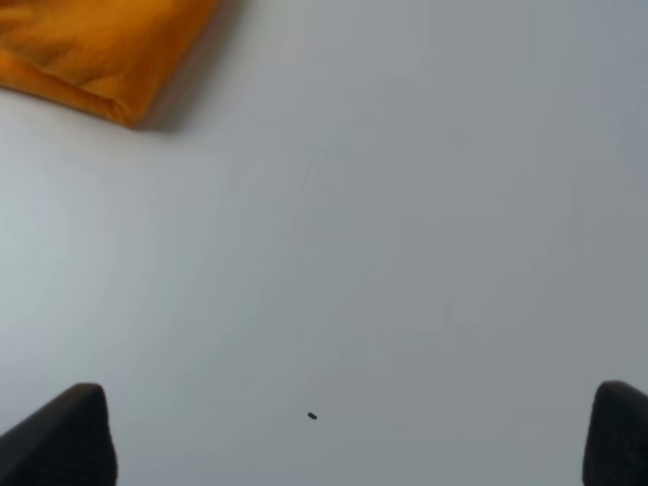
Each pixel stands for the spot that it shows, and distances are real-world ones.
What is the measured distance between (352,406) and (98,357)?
17.6cm

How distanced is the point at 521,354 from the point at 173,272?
0.809ft

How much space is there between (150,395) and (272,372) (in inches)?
3.25

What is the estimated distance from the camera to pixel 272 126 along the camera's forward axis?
1.577 feet

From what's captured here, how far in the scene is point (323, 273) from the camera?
1.434 ft

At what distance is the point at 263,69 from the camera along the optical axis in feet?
1.638

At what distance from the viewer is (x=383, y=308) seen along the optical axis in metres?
0.426

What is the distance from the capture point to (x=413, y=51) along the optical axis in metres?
0.499

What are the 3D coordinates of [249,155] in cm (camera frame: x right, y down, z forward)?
(-5.9, -6.9, 47.3)

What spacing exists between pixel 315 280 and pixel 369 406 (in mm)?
93

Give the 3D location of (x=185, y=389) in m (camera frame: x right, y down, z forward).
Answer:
(-0.094, 0.096, 0.414)

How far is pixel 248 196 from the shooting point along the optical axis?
46.0 cm

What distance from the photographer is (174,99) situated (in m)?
0.493

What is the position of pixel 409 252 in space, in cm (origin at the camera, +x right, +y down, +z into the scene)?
(5.9, 0.5, 43.9)

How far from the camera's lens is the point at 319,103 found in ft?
1.594

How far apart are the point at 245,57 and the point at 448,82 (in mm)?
164

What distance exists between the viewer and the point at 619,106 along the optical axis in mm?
473

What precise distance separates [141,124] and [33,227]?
0.366 feet
